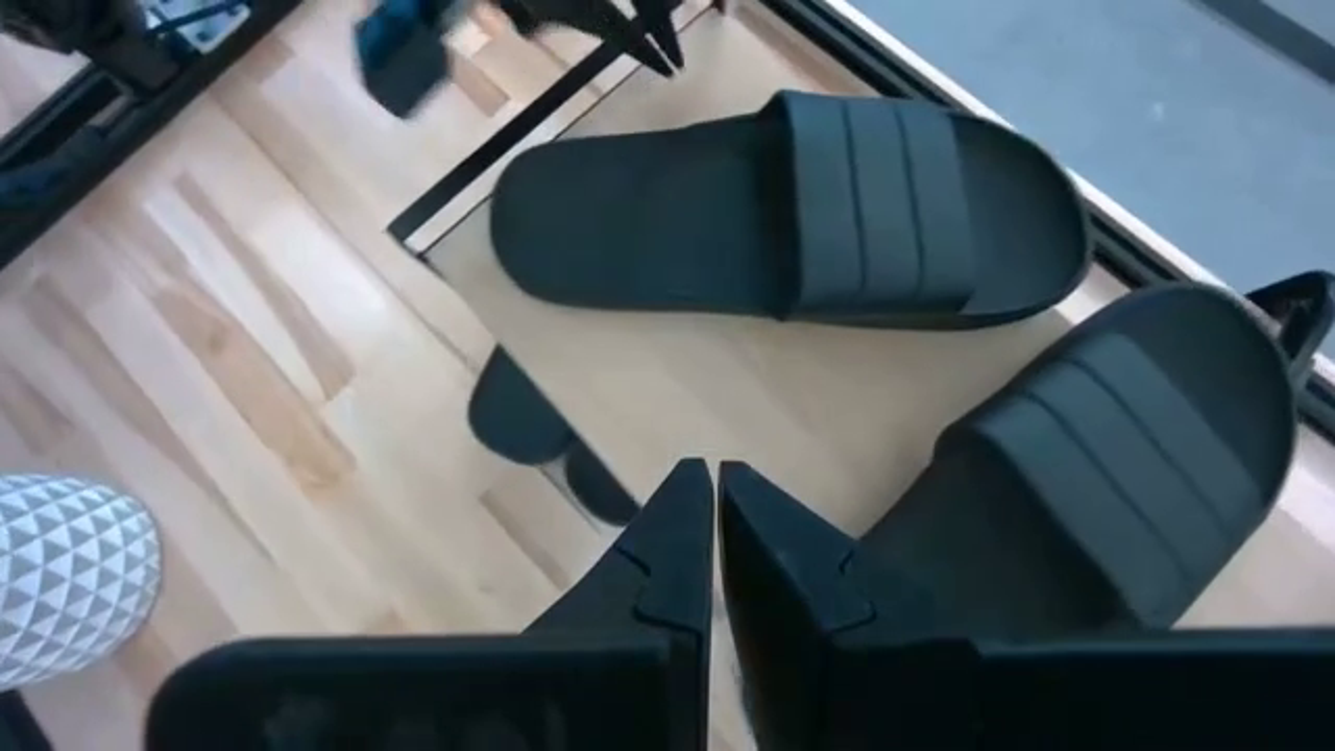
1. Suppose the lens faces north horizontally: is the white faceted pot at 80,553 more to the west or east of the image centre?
West
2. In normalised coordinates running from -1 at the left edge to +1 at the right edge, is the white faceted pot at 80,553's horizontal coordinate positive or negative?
Negative
